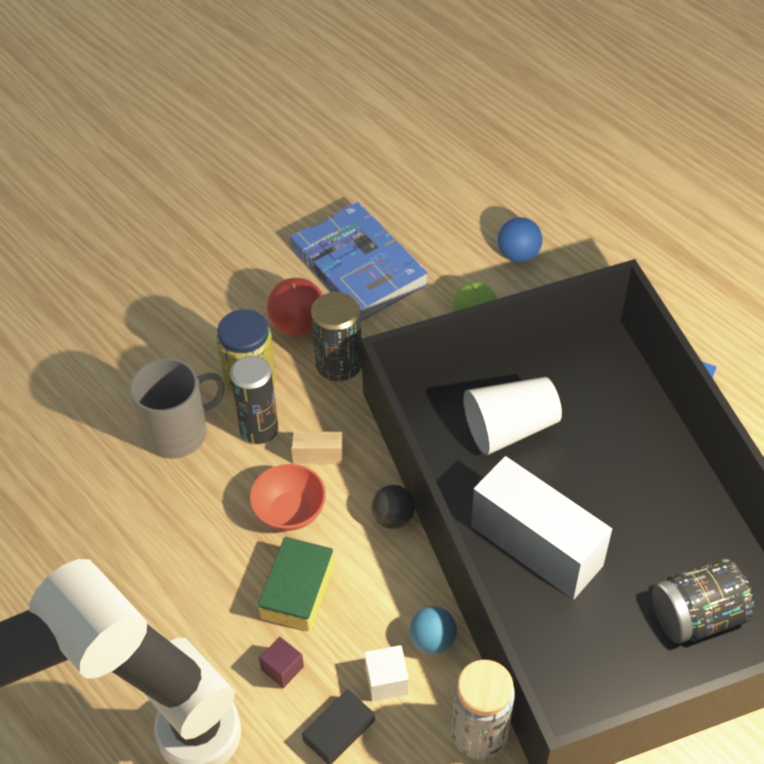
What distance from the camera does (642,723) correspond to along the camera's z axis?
146.4cm

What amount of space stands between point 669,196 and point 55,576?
4.045 feet

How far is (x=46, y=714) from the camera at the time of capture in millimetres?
1586

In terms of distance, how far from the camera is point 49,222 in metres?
2.07

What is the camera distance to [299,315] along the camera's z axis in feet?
6.14

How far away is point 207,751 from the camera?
1520 mm

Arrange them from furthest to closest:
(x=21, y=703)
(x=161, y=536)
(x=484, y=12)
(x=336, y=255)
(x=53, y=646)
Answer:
(x=484, y=12)
(x=336, y=255)
(x=161, y=536)
(x=21, y=703)
(x=53, y=646)

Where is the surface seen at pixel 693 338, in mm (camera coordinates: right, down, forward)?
(443, -63, 1916)

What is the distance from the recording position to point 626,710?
157.7cm

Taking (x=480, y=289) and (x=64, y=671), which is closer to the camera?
(x=64, y=671)

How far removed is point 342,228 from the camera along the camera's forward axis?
79.51 inches

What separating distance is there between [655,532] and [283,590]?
1.578 ft

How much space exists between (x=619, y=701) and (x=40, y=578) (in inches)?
28.73

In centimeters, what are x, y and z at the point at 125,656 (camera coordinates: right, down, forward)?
(-23.6, 25.3, 124.0)

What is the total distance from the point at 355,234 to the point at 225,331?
1.049 ft

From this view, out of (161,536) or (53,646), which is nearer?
(53,646)

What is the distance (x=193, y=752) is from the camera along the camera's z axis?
151.9 cm
